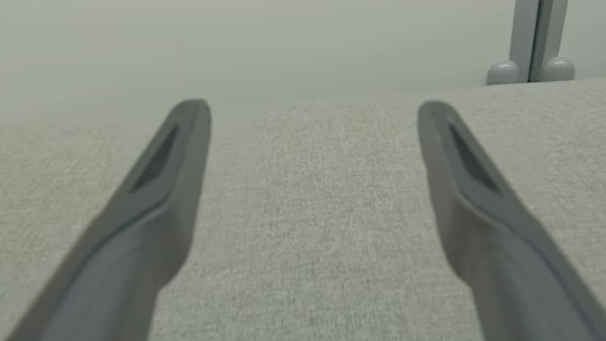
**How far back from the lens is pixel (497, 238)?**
about 7.6 centimeters

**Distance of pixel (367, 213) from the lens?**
about 26.9 centimeters

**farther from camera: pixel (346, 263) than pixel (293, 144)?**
no

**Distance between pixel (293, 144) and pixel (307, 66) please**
about 35.2 centimeters

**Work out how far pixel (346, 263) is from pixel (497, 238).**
about 17.1 centimeters

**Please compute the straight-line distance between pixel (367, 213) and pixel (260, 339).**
about 8.0 centimeters

